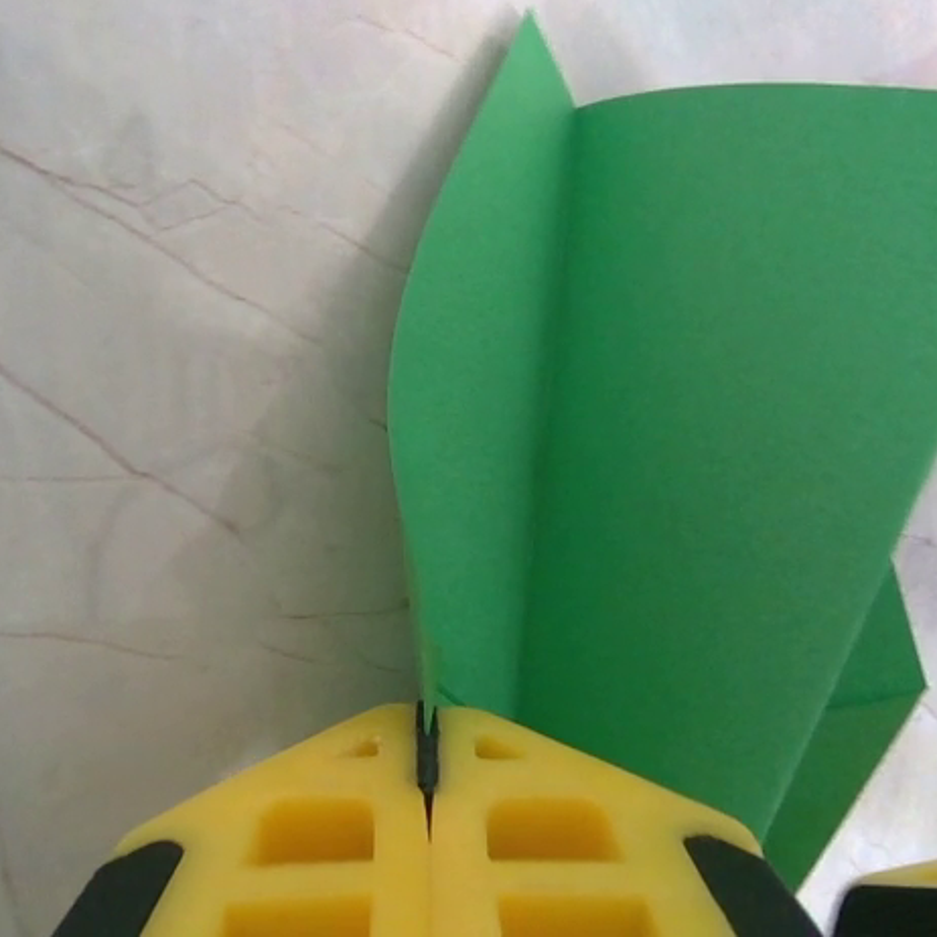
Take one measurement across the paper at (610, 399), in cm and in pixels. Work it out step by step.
Real size ≈ 6.8 cm
Edges: (396, 339), (917, 487)
Size in the image = √((917 - 396)² + (487 - 339)²) = 542 px
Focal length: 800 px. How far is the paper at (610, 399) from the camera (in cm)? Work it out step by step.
Distance from the camera = focal length · real size / size in the image = 800 · 6.8 / 542 = 10.0 cm
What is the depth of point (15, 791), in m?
0.082
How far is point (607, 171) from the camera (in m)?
0.122
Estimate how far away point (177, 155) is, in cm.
9.4
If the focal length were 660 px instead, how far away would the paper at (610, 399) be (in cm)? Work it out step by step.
Distance from the camera = focal length · real size / size in the image = 660 · 6.8 / 542 = 8.3 cm
